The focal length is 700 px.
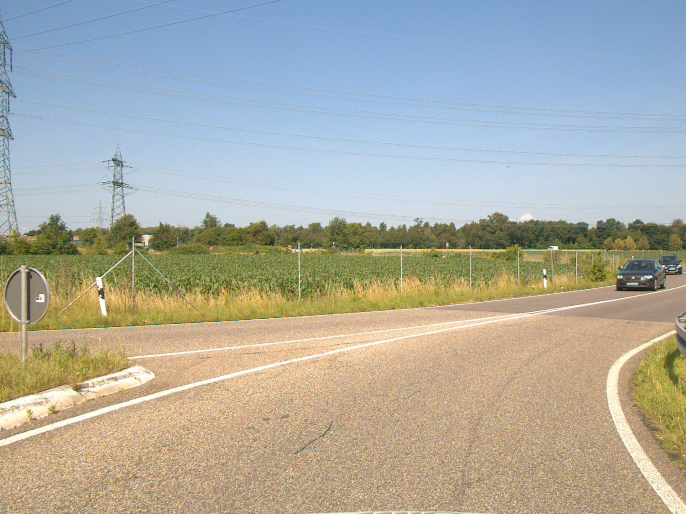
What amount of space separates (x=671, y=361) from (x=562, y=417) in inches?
143

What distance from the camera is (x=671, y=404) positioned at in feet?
23.4

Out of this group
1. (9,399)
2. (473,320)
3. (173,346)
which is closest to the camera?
(9,399)

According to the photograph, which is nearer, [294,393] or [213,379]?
[294,393]

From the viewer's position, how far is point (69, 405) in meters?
6.89

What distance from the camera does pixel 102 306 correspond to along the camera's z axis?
1641cm

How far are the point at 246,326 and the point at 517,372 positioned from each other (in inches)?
299

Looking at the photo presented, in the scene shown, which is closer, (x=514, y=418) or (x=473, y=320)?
(x=514, y=418)

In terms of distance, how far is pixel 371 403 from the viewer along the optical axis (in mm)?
7310

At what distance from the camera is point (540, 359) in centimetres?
1089

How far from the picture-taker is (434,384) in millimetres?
8445

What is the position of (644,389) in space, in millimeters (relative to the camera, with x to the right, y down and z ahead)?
(3718, 1564, 8499)

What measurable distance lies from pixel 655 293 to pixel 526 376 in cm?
2230

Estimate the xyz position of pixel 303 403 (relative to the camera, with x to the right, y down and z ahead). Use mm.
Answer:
(-410, 1438, 7226)

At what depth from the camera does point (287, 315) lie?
18.2 metres

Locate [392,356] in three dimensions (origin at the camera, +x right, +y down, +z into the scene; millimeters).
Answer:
(779, 1477, 10920)

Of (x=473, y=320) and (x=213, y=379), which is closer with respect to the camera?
(x=213, y=379)

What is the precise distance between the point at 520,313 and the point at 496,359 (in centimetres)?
876

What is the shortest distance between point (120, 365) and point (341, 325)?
7896mm

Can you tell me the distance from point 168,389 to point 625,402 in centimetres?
514

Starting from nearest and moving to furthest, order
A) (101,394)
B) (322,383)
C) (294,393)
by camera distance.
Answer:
(101,394)
(294,393)
(322,383)

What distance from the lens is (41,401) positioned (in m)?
6.64

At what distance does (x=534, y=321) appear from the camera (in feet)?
55.7
